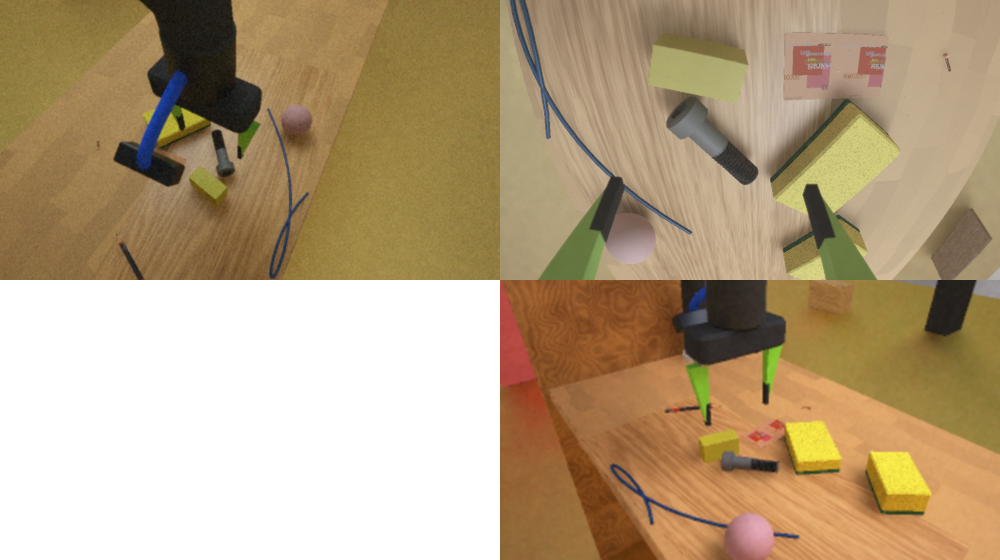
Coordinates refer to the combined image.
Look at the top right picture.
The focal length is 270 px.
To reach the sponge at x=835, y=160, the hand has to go right.
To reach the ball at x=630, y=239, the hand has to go left.
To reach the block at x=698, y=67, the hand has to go left.
